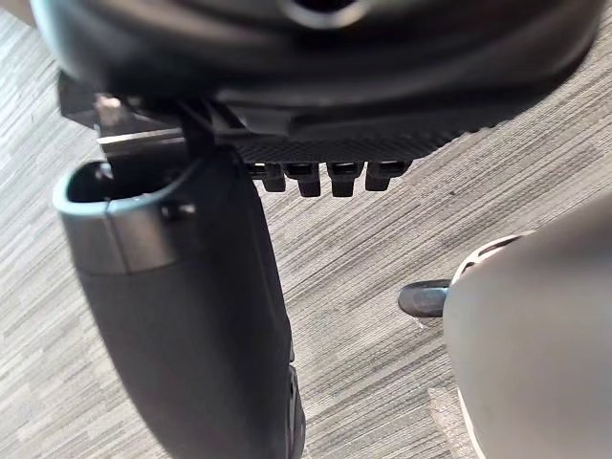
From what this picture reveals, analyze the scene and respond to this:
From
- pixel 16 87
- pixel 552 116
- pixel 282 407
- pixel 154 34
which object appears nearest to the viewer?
pixel 154 34

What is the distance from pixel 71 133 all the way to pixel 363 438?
1.311m

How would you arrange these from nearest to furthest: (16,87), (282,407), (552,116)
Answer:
(282,407) < (552,116) < (16,87)

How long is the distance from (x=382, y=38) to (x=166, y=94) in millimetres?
29

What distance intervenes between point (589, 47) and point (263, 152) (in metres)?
0.060

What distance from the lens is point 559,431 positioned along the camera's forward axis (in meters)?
0.103

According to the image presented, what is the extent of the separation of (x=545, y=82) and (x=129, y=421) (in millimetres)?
1014

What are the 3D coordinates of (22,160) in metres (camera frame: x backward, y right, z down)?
(-1.095, -1.129, -0.288)

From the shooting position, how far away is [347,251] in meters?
0.619

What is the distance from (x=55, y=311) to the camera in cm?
90.3

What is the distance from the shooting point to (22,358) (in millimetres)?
922

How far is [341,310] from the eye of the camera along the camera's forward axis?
607mm

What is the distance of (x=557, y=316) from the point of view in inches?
4.53

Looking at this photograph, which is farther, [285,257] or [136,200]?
[285,257]

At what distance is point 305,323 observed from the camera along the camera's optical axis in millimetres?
627

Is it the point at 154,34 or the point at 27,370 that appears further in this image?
the point at 27,370

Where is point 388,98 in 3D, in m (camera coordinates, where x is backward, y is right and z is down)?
(-0.042, 0.011, -0.020)

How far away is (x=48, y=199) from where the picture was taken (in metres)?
1.004

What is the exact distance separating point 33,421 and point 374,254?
116.7cm

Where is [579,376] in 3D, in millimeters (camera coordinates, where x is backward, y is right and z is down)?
(-101, 96, 51)

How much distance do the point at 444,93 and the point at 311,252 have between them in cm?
60.7

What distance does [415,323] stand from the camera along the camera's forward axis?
55.7 cm

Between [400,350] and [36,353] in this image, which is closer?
[400,350]
